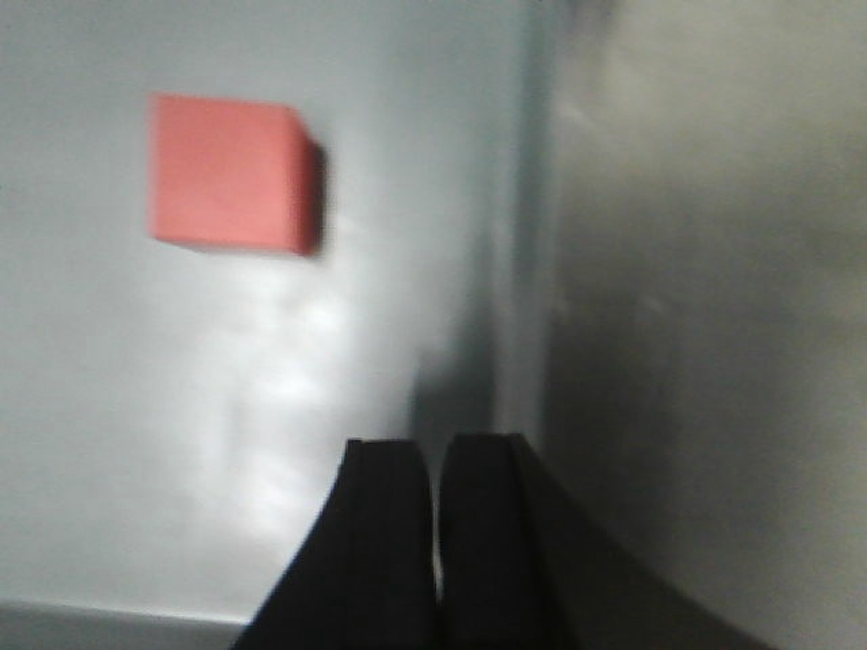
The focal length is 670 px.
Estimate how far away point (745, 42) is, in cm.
21.1
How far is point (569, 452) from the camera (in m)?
0.203
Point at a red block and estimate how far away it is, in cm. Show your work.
Location: (236, 163)
Edge pixels: (228, 246), (240, 102)
Apparent size = sqrt((240 - 228)**2 + (246 - 102)**2) = 144 px
Physical size ~ 3.6 cm
Distance from the camera = focal length * physical size / apparent size = 670 * 3.6 / 144 = 16.8 cm
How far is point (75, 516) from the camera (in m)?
0.196
